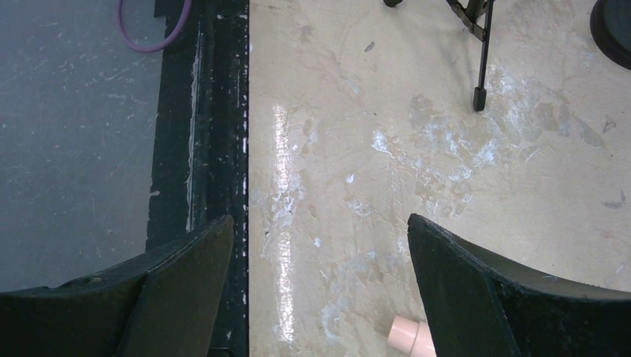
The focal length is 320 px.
What distance is point (172, 150) from the camera at? Round it. Write numbers in words.
Thirty-six centimetres
Please tell me the depth of point (406, 95) as seen from the camera. Round it. Write numbers in words.
Thirty-three centimetres
What's the depth to point (296, 224)? Round it. Write numbers in words.
Thirty-two centimetres
Say the depth of point (174, 223). Round it. Write numbers in words.
Thirty-four centimetres
